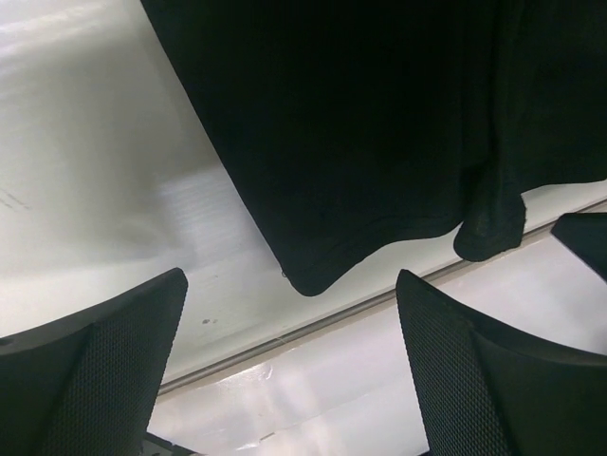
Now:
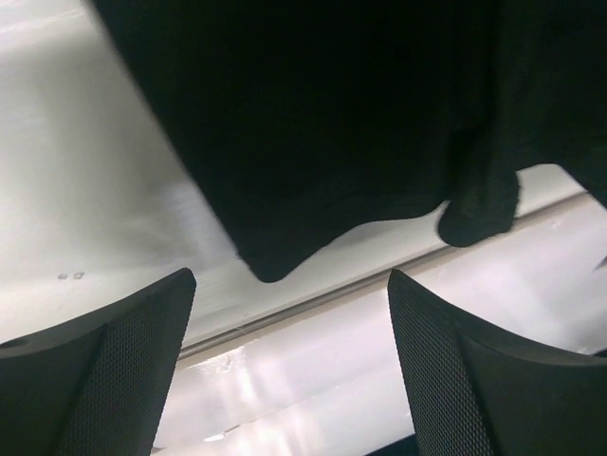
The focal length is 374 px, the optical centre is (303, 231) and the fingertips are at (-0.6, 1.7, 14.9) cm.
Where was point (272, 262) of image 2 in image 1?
[313, 279]
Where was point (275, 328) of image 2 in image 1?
[311, 337]
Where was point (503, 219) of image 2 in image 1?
[511, 237]
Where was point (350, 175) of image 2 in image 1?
[380, 203]
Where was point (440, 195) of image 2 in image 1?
[456, 217]
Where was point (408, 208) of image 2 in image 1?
[429, 228]
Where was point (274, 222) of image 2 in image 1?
[314, 244]
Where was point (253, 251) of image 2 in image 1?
[297, 269]
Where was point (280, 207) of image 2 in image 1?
[320, 231]
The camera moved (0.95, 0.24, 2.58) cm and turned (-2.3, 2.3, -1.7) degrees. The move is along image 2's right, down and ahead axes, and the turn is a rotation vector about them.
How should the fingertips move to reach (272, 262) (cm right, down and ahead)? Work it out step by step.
Same point in image 1: (313, 279)
Lens distortion: small
Without the rotation = (313, 279) rotated by (2.3, -2.3, 1.7) degrees = (297, 264)
Disparity in x = 297 - 272 = 25 px
Pixels from centre = 297 - 303 = -6 px
Depth = (focal length * move right - pixels from centre * move ahead) / disparity = (374 * 0.95 - (-6) * 2.58) / 25 = (355.3 - (-15.48)) / 25 = 370.78 / 25 = 14.8 cm
Right of the camera = (x - centre x) * depth / focal length = (272 - 303) * 14.8 / 374 = -1.2 cm
Down from the camera = (y - centre y) * depth / focal length = (262 - 231) * 14.8 / 374 = 1.2 cm
Offset = (right, down, depth) - fingertips = (-1.2, 1.2, 14.8) - (-0.6, 1.7, 14.9) = (-0.6, -0.5, -0.1) cm
Between the fingers? yes
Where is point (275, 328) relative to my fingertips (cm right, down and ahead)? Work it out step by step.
Same point in image 1: (311, 337)
Lens distortion: small
Without the rotation = (311, 337) rotated by (2.3, -2.3, 1.7) degrees = (293, 321)
Disparity in x = 293 - 275 = 18 px
Pixels from centre = 293 - 303 = -10 px
Depth = (focal length * move right - pixels from centre * move ahead) / disparity = (374 * 0.95 - (-10) * 2.58) / 18 = (355.3 - (-25.8)) / 18 = 381.1 / 18 = 21.2 cm
Right of the camera = (x - centre x) * depth / focal length = (275 - 303) * 21.2 / 374 = -1.6 cm
Down from the camera = (y - centre y) * depth / focal length = (328 - 231) * 21.2 / 374 = 5.5 cm
Offset = (right, down, depth) - fingertips = (-1.6, 5.5, 21.2) - (-0.6, 1.7, 14.9) = (-1.0, 3.8, 6.3) cm
Between the fingers? no
